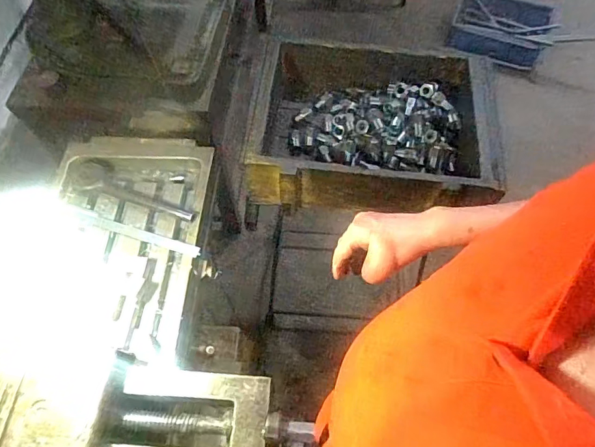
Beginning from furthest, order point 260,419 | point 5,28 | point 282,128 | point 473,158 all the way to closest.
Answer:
1. point 5,28
2. point 282,128
3. point 473,158
4. point 260,419

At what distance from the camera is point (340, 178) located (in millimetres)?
712

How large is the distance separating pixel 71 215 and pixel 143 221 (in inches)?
4.28

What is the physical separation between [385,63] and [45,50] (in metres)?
0.820

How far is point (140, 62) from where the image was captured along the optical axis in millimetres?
1042

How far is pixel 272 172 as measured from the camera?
2.377 ft

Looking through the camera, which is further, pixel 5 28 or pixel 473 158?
pixel 5 28

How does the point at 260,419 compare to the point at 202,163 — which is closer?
the point at 260,419

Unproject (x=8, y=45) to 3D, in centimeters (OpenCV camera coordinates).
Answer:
(-115.7, -71.0, 177.0)

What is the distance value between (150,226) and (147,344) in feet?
0.596

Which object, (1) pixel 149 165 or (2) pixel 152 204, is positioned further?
(1) pixel 149 165

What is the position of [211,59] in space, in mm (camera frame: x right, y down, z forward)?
(-211, -400, 1080)

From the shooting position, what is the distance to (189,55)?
106.4 centimetres

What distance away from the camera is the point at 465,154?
78.8cm

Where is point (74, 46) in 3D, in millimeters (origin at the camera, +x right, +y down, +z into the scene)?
(-531, -421, 1054)

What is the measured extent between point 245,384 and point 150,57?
85.9 cm

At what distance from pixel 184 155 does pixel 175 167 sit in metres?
0.025

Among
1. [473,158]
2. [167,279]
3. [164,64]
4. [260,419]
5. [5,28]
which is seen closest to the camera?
[260,419]

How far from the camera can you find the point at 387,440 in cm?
30.7

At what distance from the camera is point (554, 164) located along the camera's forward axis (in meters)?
0.684

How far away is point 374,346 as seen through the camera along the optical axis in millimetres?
377

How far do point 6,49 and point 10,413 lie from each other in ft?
6.099

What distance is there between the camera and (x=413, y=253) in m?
0.469
